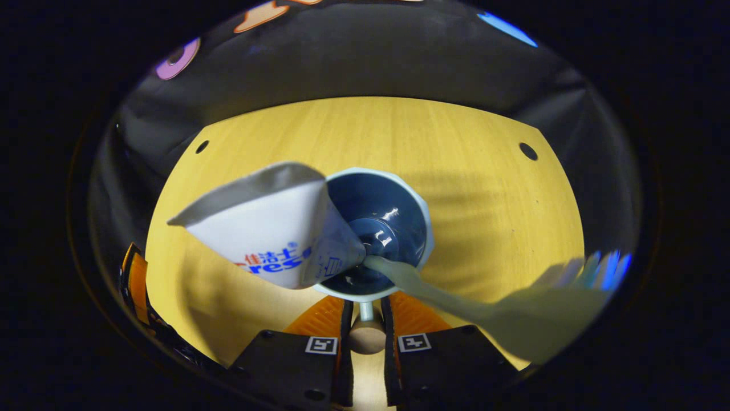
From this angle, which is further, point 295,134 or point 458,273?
point 295,134

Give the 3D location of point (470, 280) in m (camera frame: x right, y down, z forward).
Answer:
(0.104, 0.079, 0.147)

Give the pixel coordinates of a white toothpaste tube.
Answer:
(268, 228)

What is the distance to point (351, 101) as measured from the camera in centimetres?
28.1

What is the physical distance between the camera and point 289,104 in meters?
0.30

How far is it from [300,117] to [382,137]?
16.0 centimetres

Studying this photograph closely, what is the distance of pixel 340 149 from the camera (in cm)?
22.6

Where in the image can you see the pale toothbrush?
(513, 319)

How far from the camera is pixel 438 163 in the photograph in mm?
208

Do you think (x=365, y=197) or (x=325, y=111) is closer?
(x=365, y=197)

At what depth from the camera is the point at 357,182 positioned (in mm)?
108

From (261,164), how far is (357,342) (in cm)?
26.2

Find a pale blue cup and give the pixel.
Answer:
(394,217)

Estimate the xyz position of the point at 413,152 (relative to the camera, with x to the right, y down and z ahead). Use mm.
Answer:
(61, -84, 217)

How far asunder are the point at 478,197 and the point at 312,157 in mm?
213

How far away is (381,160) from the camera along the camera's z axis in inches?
8.42

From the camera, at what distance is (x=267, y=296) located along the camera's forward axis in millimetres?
153

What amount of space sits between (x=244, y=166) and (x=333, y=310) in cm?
25.7

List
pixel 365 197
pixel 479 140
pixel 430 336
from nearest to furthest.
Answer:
1. pixel 430 336
2. pixel 365 197
3. pixel 479 140

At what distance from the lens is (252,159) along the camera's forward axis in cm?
23.3
